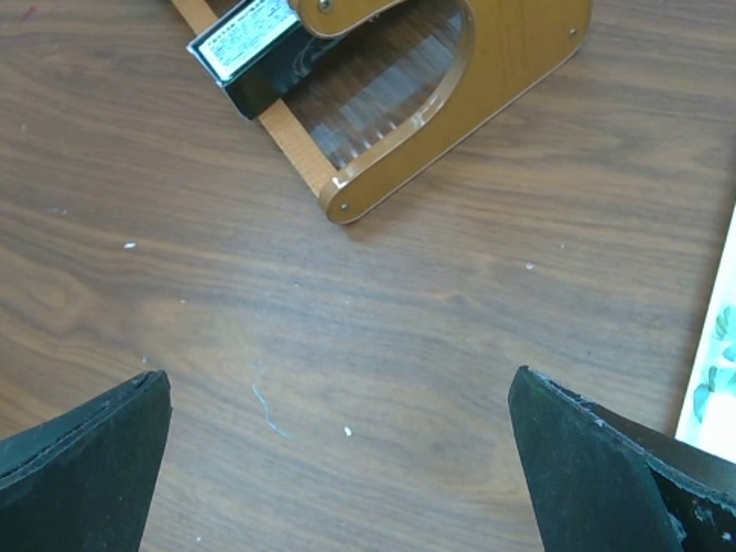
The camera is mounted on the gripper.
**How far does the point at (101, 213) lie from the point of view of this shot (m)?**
Roughly 0.443 m

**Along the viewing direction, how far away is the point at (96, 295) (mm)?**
Roughly 420 mm

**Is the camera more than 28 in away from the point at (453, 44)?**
No

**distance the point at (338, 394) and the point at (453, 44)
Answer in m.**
Roughly 0.239 m

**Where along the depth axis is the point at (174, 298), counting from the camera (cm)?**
Roughly 40.1 cm

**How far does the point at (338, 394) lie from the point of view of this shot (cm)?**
Roughly 34.8 cm

